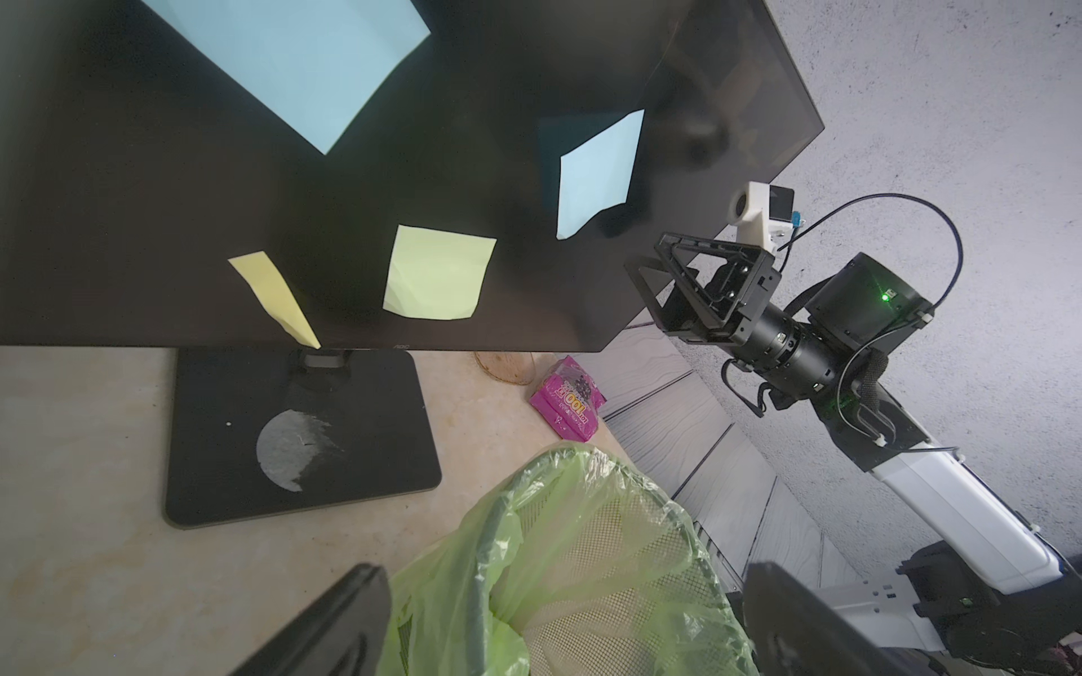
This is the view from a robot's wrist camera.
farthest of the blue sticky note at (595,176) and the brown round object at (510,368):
The brown round object.
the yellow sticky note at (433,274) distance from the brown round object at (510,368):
40.2cm.
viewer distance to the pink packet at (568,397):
68.4cm.
